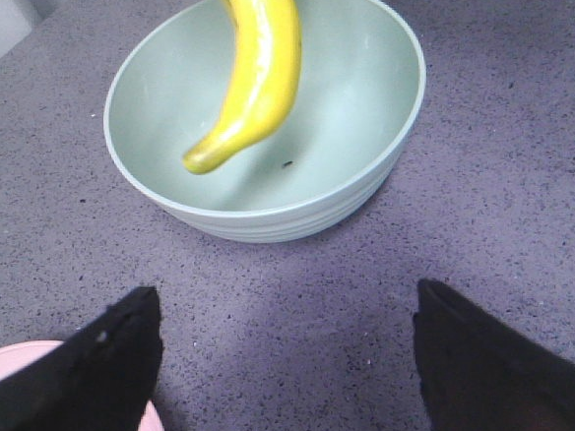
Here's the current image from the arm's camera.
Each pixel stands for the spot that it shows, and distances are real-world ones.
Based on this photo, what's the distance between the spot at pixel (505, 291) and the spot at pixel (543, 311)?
2.2 cm.
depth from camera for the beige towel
Beige towel not found.
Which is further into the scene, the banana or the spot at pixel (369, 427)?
The spot at pixel (369, 427).
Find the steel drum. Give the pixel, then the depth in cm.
Not in the image.
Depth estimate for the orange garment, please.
Orange garment not visible.
